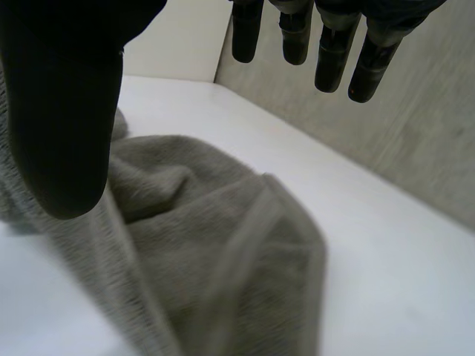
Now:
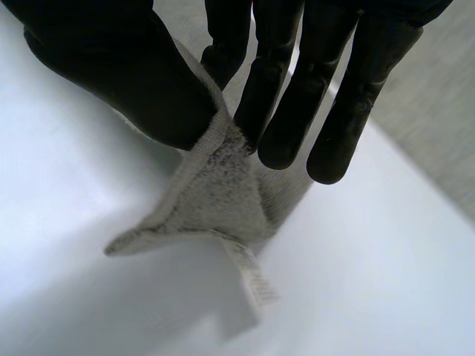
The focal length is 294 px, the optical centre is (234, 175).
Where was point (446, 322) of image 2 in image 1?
out of view
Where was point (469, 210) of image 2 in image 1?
out of view
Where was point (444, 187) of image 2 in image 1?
out of view
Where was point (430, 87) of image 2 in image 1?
out of view
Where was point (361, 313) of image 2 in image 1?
out of view
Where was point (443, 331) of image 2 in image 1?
out of view
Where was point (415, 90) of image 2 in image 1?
out of view
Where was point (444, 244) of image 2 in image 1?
out of view
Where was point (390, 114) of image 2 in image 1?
out of view
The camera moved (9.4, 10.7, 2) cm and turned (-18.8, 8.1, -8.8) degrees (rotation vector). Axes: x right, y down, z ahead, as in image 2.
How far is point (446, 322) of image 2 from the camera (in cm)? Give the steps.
In image 1: out of view, so can't triangulate
Depth ≈ 31.4 cm
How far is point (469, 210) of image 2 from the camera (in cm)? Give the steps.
In image 1: out of view, so can't triangulate
Depth ≈ 51.9 cm
